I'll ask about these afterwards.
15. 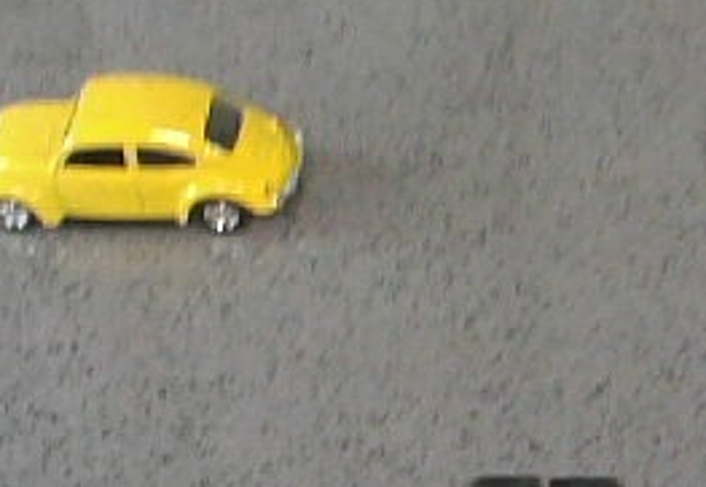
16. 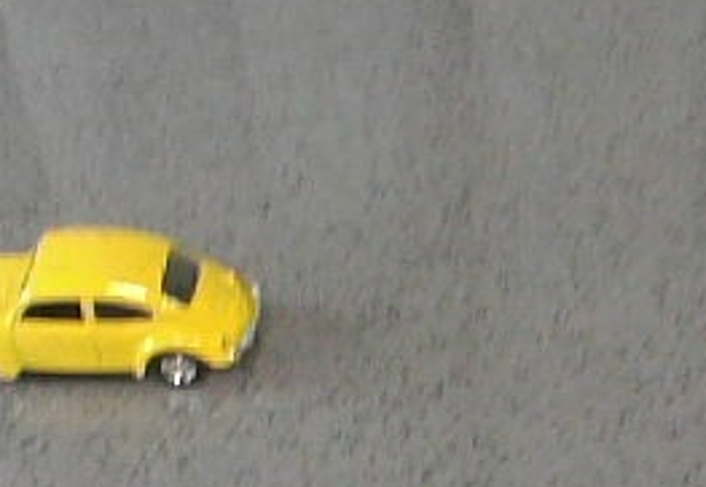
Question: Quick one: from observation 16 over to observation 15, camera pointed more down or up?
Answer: Down.

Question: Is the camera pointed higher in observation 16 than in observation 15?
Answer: Yes.

